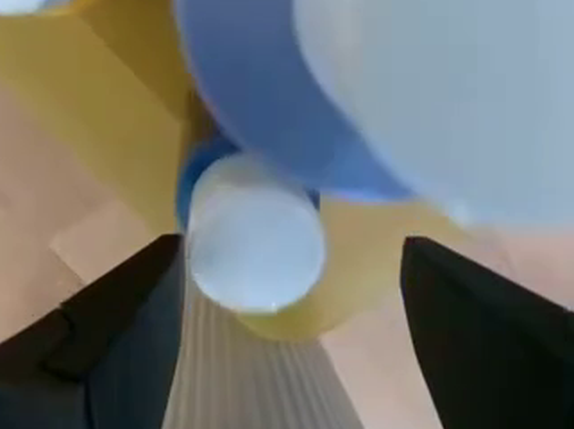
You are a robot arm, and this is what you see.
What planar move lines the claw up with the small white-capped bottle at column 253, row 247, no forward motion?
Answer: It needs 0.9 cm left and 0.1 cm up.
